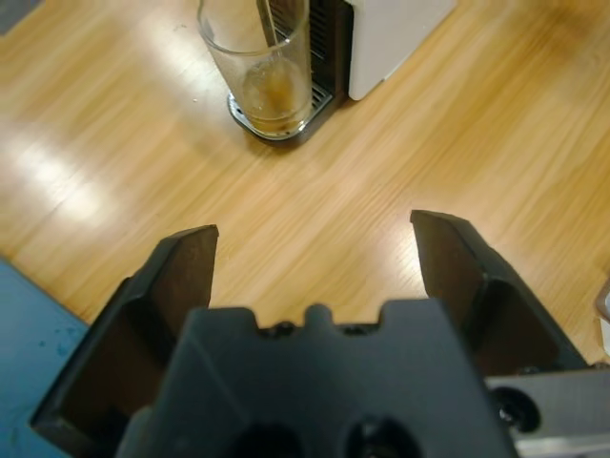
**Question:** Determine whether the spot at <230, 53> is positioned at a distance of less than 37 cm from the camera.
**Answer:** yes

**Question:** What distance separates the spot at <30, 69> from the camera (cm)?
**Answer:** 30.8 cm

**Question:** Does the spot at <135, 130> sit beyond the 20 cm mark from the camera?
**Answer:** yes

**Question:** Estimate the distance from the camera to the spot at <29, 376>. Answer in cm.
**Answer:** 23.4 cm

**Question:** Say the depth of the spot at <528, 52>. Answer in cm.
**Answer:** 28.1 cm

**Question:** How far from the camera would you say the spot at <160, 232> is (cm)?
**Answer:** 25.9 cm

